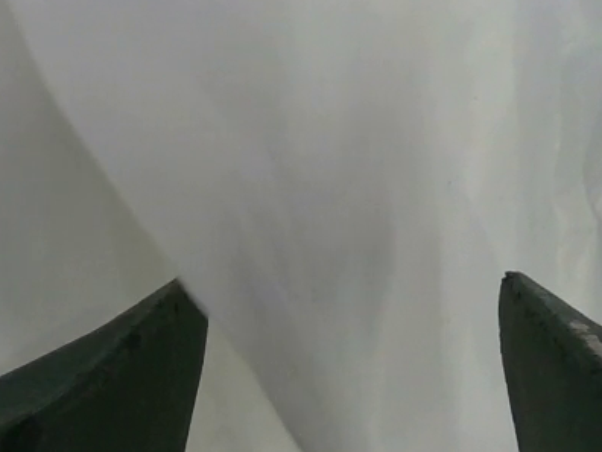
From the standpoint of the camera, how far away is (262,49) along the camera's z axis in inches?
8.92

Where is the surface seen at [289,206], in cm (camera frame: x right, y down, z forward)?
(-0.4, -0.7, 23.2)

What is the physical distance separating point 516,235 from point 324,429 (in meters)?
0.120

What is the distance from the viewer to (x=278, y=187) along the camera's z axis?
0.230 metres

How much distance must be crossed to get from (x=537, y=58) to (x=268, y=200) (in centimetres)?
15.5

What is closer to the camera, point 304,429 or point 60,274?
point 60,274

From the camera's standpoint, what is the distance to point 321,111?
0.777ft

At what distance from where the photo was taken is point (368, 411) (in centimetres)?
24.8

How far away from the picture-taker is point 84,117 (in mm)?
200

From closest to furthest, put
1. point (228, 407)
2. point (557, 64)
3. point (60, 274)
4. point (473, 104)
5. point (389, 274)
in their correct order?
point (60, 274) → point (228, 407) → point (389, 274) → point (473, 104) → point (557, 64)

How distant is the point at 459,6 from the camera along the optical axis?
0.892ft

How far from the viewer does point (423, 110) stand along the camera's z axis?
0.856 ft

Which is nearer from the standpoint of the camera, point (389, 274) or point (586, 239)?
point (389, 274)

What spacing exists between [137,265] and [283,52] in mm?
88

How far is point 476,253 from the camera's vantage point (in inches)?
10.70

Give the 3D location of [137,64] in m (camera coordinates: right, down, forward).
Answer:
(-0.050, -0.050, 0.208)

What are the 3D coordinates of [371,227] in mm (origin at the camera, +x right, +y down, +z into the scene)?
(27, 0, 248)

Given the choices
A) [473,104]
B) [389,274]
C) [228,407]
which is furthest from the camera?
[473,104]

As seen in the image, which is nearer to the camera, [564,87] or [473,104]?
[473,104]

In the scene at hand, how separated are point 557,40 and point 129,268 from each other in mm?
225

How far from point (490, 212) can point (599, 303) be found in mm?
85

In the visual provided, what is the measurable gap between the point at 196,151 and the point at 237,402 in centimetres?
8.4

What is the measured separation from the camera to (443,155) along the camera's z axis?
26.5 cm
